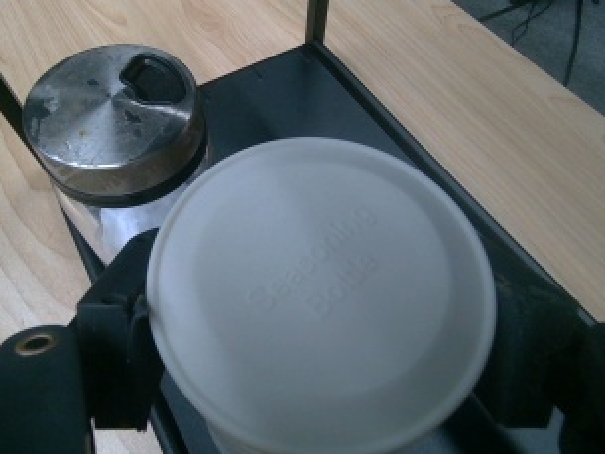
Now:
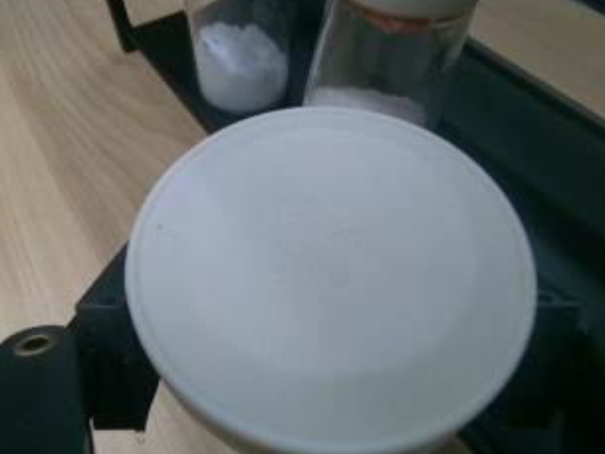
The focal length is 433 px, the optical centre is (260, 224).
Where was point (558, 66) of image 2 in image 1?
[567, 214]
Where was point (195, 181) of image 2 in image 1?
moved
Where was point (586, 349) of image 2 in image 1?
on the gripper
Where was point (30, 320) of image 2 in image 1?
out of view
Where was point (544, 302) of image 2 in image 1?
on the gripper
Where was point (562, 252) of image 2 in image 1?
out of view
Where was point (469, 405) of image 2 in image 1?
on the gripper
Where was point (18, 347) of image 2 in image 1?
on the gripper
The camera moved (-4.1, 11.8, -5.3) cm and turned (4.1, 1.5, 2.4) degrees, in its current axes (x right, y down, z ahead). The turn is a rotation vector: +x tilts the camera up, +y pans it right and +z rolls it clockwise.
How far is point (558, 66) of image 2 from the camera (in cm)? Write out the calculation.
Match in image 1: (567, 214)
Lens distortion: small
With the camera's turn undone = (567, 214) rotated by (-4.1, -1.5, -2.4) degrees = (550, 233)
Parallax in y = 233 - 66 = 167 px
Pixels from centre = 233 - 224 = 9 px
Depth = (focal length × move down - pixels from centre × move ahead) / parallax = (433 × 11.8 - 9 × (-5.3)) / 167 = (5109.4 - (-47.7)) / 167 = 5157.1 / 167 = 30.9 cm
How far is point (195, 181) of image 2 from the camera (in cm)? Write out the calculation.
Match in image 1: it moved, so can't triangulate
Depth by eye ≈ 8.0 cm
